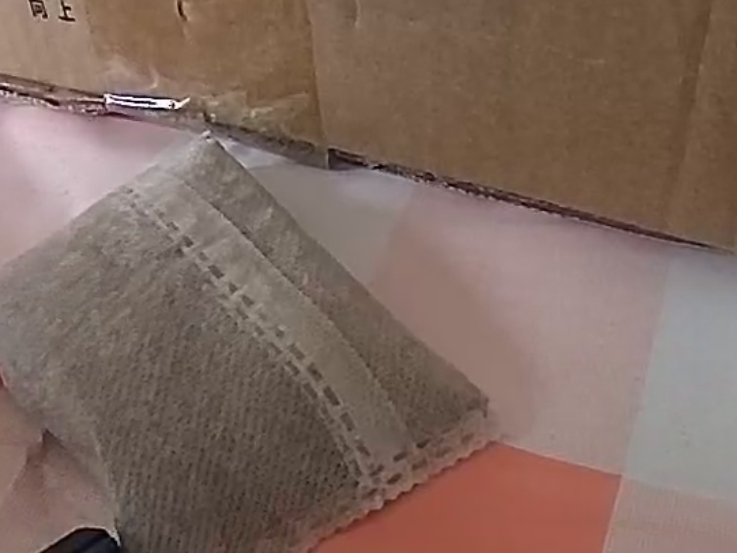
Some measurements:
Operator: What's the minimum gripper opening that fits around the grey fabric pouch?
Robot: 5.5 cm
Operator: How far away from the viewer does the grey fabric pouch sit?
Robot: 15.9 cm
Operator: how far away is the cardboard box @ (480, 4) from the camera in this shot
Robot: 16.7 cm
